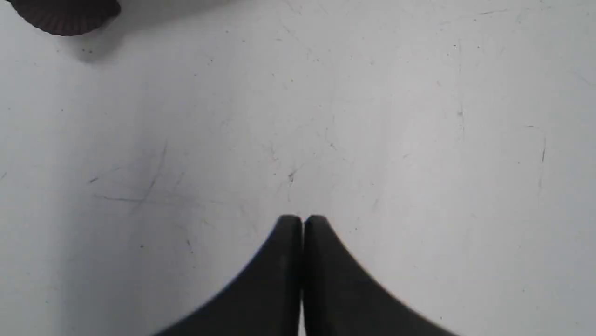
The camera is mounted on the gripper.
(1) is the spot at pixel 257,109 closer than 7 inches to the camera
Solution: no
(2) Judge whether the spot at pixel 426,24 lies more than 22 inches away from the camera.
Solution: no
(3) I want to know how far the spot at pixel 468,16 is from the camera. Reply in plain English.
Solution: In camera coordinates, the spot at pixel 468,16 has a depth of 9.2 inches.
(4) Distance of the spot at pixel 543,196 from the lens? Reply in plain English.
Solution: Looking through the camera, the spot at pixel 543,196 is about 9.3 inches away.
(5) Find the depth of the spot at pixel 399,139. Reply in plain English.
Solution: The range from the camera to the spot at pixel 399,139 is 9.3 inches.
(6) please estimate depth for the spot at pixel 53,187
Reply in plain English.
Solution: From the viewpoint of this photo, the spot at pixel 53,187 is 9.7 inches away.
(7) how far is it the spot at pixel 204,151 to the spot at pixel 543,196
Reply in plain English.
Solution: A string stretched from the spot at pixel 204,151 to the spot at pixel 543,196 would measure 7.5 inches.
